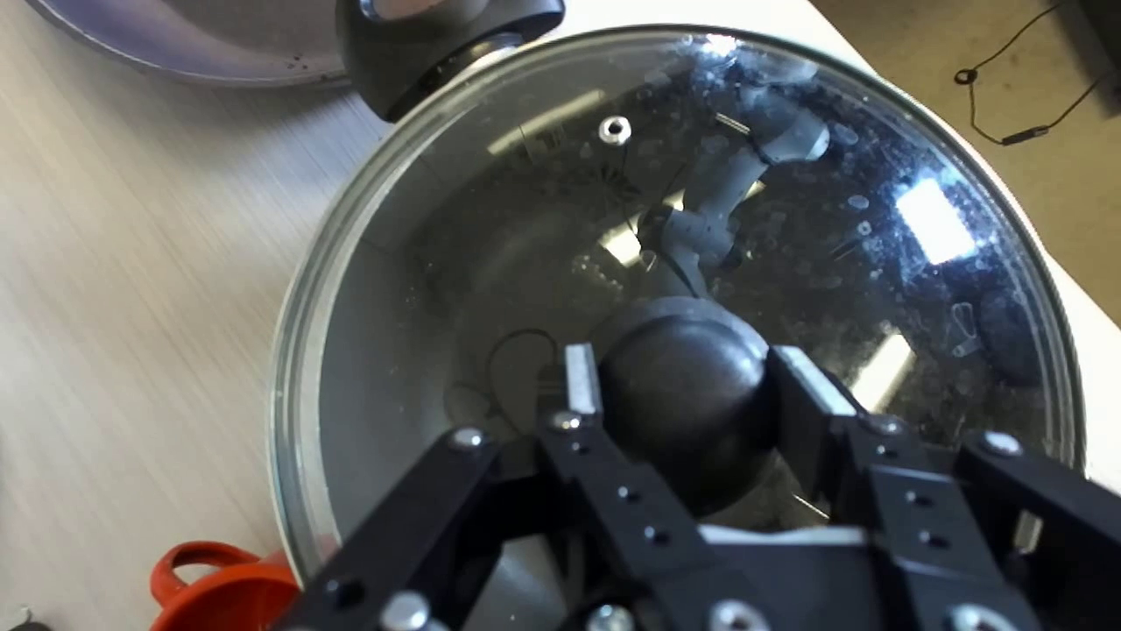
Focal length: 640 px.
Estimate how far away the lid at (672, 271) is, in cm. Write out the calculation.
True size ≈ 22.7 cm
Endpoints: (282, 327), (1022, 222)
Size in pixels = √((1022 - 282)² + (327 - 222)²) = 747 px
Distance from the camera = focal length × true size / size in pixels = 640 × 22.7 / 747 = 19.4 cm
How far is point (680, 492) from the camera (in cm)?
15.0
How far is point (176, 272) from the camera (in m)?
0.327
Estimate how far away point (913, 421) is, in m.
0.194
